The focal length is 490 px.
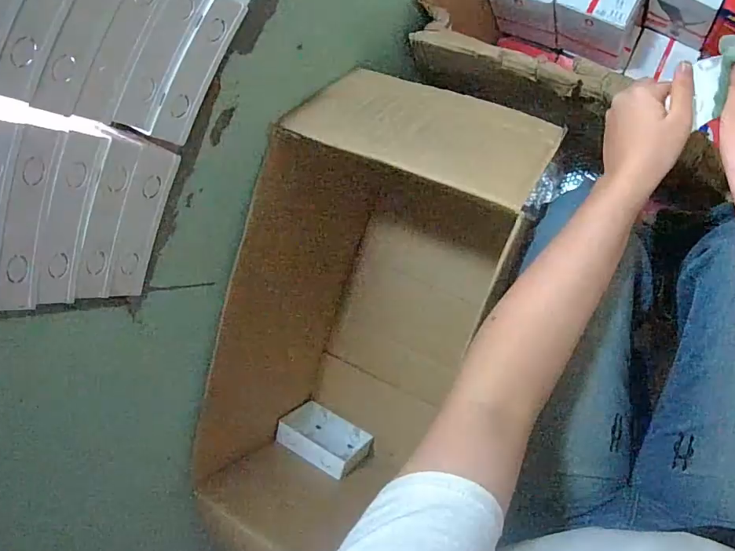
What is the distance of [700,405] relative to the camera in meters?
0.359

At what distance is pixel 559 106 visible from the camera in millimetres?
547

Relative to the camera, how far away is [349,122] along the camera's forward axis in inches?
19.05

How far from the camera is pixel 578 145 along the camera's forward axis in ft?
1.699

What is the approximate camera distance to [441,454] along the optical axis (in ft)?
0.963

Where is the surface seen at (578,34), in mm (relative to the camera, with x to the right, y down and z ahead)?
(328, -422, 693)

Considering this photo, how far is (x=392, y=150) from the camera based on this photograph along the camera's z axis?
17.73 inches

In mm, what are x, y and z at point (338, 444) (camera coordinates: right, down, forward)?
(-62, 288, 810)

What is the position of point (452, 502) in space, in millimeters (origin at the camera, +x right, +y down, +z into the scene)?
(42, 126, 246)

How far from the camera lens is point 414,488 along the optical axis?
257 mm

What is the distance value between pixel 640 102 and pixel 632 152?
0.053m

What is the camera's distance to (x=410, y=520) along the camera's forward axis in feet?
0.777

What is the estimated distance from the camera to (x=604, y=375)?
38.8 cm
